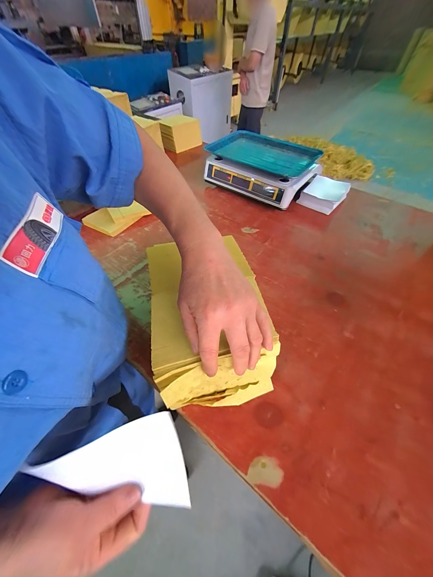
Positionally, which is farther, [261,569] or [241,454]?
[261,569]

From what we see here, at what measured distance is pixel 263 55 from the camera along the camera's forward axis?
65.99 inches

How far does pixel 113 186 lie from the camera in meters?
0.28

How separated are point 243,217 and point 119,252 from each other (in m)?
0.37

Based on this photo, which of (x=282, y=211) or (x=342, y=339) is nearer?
(x=342, y=339)

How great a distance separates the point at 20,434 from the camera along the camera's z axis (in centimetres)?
15.6

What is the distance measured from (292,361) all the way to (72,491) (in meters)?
0.33

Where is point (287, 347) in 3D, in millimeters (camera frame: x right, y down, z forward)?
(129, 108, 378)

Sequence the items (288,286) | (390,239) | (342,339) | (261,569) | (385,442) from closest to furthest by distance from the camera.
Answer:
1. (385,442)
2. (342,339)
3. (288,286)
4. (390,239)
5. (261,569)

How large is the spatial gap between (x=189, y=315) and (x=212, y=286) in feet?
0.15

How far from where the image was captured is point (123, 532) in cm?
21.0

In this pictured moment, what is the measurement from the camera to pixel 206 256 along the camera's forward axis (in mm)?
239

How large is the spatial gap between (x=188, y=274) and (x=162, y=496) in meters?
0.24

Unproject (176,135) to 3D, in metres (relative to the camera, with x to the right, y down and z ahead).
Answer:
(-0.169, -0.657, 0.885)

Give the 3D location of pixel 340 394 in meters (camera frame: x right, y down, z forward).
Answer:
(0.196, 0.167, 0.327)

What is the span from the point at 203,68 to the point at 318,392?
2.55 m

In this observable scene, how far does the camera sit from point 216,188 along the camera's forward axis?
0.71 metres

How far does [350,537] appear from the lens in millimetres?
237

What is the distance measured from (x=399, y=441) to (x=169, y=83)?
8.585 feet

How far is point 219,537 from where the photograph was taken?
818 millimetres

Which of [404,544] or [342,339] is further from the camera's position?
[342,339]

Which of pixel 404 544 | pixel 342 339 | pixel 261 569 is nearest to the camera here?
pixel 404 544

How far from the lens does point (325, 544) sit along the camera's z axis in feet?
0.77
